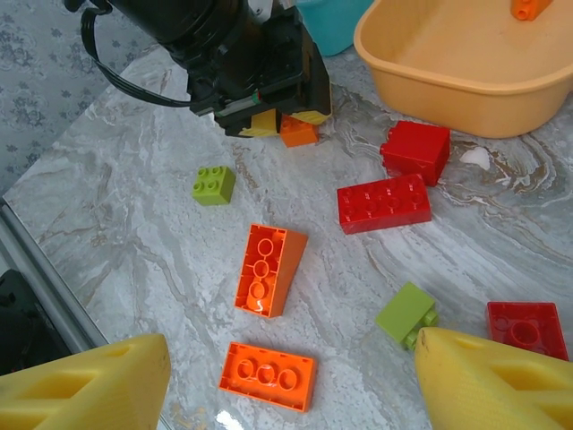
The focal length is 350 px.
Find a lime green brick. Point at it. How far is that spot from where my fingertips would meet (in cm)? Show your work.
Where the fingertips would meet: at (291, 347), depth ≈ 9.3 cm
Lime green brick: at (408, 313), depth ≈ 19.9 cm
Ahead = object depth − fingertip depth = 19.9 − 9.3 = 10.6 cm
Right of the fingertips ≈ 6.8 cm
Down from the fingertips ≈ 2.0 cm
Distance = √(ahead² + right² + down²) = √(10.6² + 6.8² + 2.0²) = 12.8 cm
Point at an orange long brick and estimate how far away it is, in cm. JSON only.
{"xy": [267, 375], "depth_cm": 23.4}
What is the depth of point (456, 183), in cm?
25.9
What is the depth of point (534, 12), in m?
0.294
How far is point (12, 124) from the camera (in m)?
0.515
